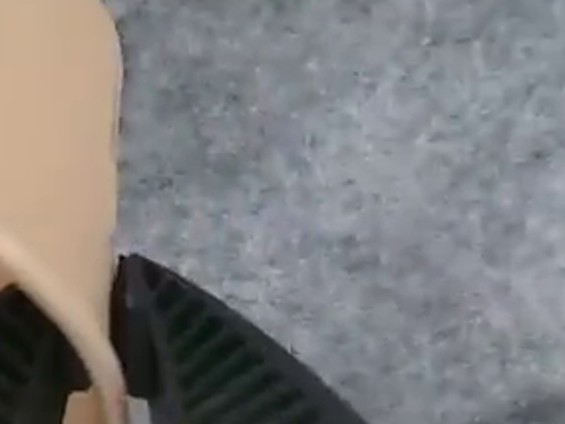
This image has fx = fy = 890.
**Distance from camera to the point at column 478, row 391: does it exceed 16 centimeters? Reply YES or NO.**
YES

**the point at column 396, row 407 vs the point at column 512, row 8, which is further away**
The point at column 396, row 407

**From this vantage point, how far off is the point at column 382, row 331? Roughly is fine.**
21 centimeters

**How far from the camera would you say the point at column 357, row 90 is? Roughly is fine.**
19 centimeters

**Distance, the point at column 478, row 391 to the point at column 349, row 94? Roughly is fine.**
8 centimeters

